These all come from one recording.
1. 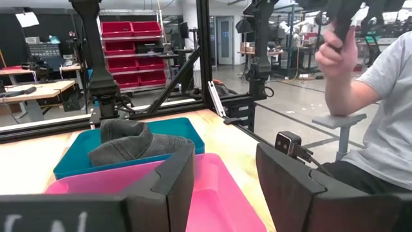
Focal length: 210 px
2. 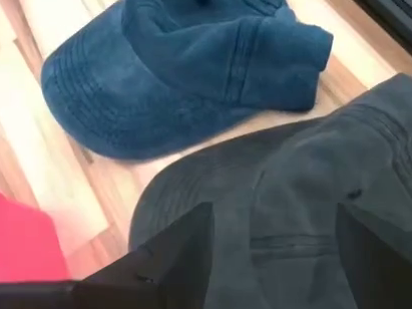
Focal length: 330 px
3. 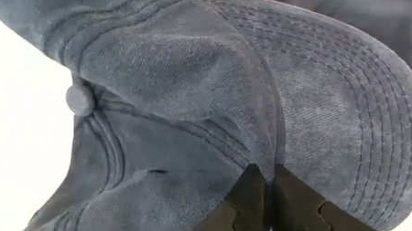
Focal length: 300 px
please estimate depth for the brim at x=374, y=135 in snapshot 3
roughly 12.2 cm
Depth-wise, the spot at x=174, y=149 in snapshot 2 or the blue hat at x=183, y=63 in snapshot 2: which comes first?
the blue hat at x=183, y=63 in snapshot 2
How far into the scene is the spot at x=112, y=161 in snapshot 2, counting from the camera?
roughly 26.1 cm
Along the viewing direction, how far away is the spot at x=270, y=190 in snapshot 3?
roughly 8.6 cm
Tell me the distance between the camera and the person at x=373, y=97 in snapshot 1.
roughly 54.4 cm
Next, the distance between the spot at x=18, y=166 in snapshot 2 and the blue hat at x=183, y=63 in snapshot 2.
roughly 17.0 cm
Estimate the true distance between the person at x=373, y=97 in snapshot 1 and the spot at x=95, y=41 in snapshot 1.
roughly 79.7 cm
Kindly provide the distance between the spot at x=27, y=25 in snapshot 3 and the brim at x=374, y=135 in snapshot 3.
roughly 15.5 cm
